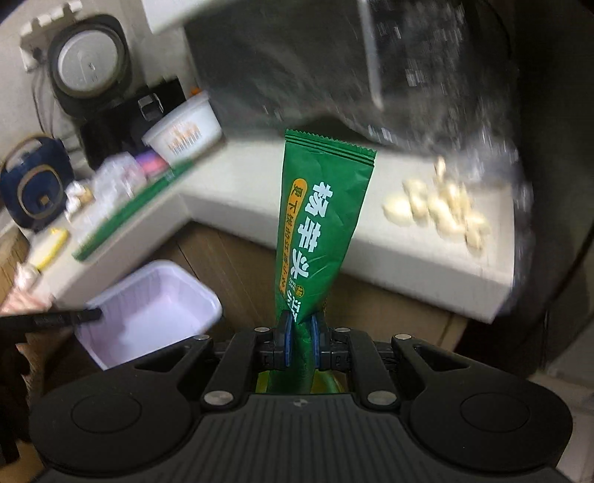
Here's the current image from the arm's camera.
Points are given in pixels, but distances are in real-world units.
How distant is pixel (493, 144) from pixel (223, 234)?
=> ~39.2cm
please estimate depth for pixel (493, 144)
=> It's 22.3cm away.
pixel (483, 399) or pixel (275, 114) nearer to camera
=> That's pixel (483, 399).
